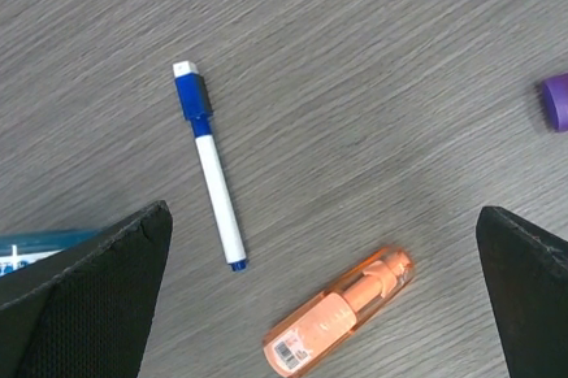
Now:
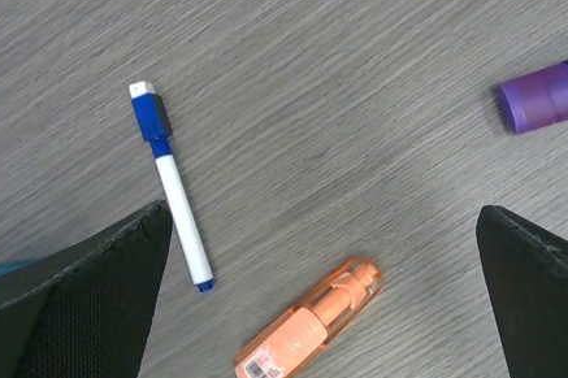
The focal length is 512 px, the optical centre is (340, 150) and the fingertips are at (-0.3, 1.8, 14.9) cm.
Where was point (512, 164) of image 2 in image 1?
[552, 162]
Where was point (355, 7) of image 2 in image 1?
out of view
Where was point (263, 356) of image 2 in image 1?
[292, 338]
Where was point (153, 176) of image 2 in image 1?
[192, 154]
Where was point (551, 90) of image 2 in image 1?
out of view
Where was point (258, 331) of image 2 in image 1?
[288, 313]
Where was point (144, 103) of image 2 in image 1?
[187, 83]
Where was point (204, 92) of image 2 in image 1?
[246, 75]
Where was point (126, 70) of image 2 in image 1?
[171, 49]
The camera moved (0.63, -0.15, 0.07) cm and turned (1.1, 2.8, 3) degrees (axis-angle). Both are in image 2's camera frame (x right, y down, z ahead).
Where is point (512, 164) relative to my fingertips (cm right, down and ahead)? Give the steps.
Match in image 1: (552, 162)
Lens distortion: small
Corrected for the turn = (552, 162) rotated by (-1.1, -2.8, -3) degrees = (524, 161)
Disparity in x = 524 - 512 = 12 px
Pixels from centre = 524 - 340 = 184 px
Depth = (focal length * move right - pixels from centre * move ahead) / disparity = (512 * 0.63 - 184 * 0.07) / 12 = (322.56 - 12.88) / 12 = 309.68 / 12 = 25.8 cm
Right of the camera = (x - centre x) * depth / focal length = (512 - 340) * 25.8 / 512 = 8.7 cm
Down from the camera = (y - centre y) * depth / focal length = (164 - 150) * 25.8 / 512 = 0.7 cm
Offset = (right, down, depth) - fingertips = (8.7, 0.7, 25.8) - (-0.3, 1.8, 14.9) = (9.0, -1.1, 10.9) cm
Would the fingertips close on that exact spot? no
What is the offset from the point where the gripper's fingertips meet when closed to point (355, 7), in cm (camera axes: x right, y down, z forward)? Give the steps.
Match in image 1: out of view, so can't triangulate
Depth ~ 26.1 cm
Right of the camera = (x - centre x) * depth / focal length = (355 - 340) * 26.1 / 512 = 0.8 cm
Down from the camera = (y - centre y) * depth / focal length = (7 - 150) * 26.1 / 512 = -7.3 cm
Offset = (right, down, depth) - fingertips = (0.8, -7.3, 26.1) - (-0.3, 1.8, 14.9) = (1.1, -9.1, 11.2) cm
Would the fingertips close on that exact spot? no
